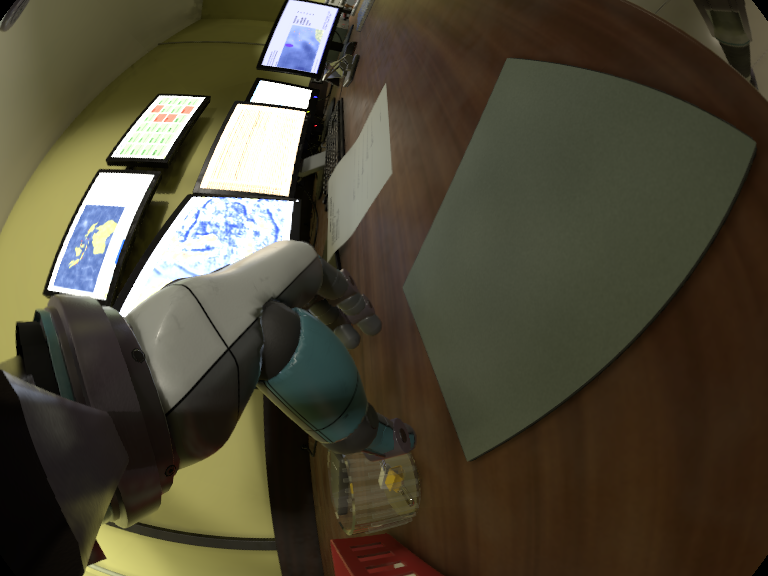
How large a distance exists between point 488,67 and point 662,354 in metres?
0.206

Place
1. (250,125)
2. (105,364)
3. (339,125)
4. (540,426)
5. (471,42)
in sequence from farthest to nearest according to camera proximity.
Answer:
(250,125)
(339,125)
(471,42)
(540,426)
(105,364)

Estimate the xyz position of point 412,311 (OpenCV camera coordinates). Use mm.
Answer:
(24, 20, 234)

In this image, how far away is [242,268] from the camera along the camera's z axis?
0.094 m

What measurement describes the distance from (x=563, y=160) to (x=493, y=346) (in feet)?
0.335

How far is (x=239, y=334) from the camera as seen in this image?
7.5 cm

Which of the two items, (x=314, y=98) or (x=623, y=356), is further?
(x=314, y=98)

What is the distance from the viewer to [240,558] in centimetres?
55.2

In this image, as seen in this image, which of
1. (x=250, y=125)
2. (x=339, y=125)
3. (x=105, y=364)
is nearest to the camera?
(x=105, y=364)

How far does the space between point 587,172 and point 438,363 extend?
151mm

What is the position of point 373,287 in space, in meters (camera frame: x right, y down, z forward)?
(-0.013, -0.001, 0.336)

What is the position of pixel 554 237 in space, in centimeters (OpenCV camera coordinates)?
(7.7, -2.3, 11.0)

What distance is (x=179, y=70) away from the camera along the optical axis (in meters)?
1.355

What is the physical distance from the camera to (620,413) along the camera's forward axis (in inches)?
2.83

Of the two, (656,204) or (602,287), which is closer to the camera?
(656,204)

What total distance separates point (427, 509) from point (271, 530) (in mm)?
905

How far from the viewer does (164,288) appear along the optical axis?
6.9 cm

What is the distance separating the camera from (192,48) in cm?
153.7

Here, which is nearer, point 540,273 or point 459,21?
point 540,273

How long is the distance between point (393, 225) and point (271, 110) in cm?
85.9

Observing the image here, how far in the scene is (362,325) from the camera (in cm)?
23.3

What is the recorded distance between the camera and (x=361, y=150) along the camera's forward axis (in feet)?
1.516

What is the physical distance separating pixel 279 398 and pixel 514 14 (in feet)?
0.890
